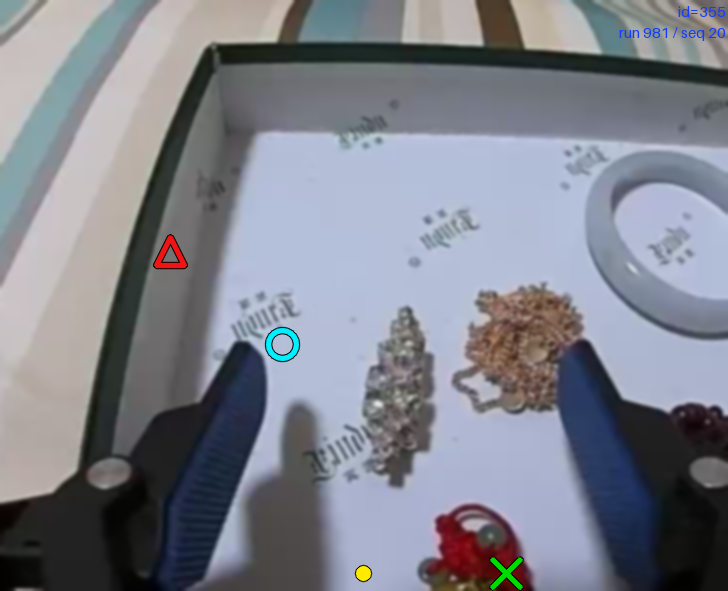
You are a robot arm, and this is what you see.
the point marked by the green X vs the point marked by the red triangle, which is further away point marked by the red triangle
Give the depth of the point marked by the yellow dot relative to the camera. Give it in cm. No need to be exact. 12
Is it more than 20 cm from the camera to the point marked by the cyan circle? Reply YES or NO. NO
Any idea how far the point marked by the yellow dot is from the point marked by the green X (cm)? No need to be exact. 3
